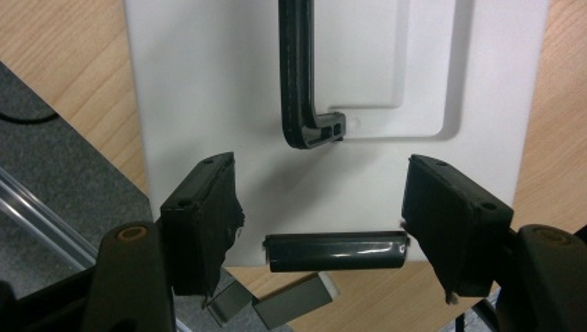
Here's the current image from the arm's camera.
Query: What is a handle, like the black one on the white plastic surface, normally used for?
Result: Lifting or carrying
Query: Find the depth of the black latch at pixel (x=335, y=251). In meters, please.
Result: around 0.148 m
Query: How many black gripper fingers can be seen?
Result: Two
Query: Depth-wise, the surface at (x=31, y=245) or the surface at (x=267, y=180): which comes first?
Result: the surface at (x=267, y=180)
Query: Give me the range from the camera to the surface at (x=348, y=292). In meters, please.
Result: around 0.186 m
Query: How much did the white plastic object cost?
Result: Can't tell from the photo
